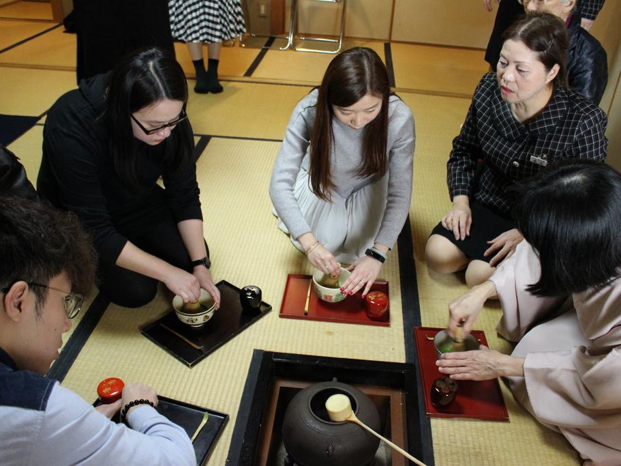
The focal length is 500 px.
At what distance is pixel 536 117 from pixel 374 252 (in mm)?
790

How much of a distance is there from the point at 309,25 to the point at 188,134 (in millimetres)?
4005

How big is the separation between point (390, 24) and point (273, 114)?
97.8 inches

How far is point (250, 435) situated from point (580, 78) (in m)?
2.10

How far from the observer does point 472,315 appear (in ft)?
5.37

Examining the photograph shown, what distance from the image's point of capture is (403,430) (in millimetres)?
1482

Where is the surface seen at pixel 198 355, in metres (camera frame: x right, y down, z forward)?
(-0.38, 0.41, 1.69)

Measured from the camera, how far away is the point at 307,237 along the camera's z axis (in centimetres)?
185

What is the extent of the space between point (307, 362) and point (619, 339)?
2.91 ft

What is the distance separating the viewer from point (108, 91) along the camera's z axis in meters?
1.48

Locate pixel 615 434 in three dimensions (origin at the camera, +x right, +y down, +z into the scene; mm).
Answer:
(837, 551, 1354)

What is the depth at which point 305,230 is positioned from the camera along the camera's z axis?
186 centimetres

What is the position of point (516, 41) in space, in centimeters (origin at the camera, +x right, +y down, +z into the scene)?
(74, -68, 178)

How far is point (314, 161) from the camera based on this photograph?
1.89 meters

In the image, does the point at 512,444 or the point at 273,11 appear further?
the point at 273,11

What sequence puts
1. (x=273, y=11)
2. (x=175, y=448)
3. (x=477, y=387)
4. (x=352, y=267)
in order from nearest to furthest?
(x=175, y=448) → (x=477, y=387) → (x=352, y=267) → (x=273, y=11)

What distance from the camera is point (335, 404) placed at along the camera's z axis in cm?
127

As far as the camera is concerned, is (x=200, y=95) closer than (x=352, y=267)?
No

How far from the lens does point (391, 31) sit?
208 inches

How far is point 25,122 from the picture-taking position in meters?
3.19

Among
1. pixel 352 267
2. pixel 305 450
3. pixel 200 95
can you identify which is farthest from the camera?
pixel 200 95

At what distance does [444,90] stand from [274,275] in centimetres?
270

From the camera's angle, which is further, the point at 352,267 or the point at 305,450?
the point at 352,267
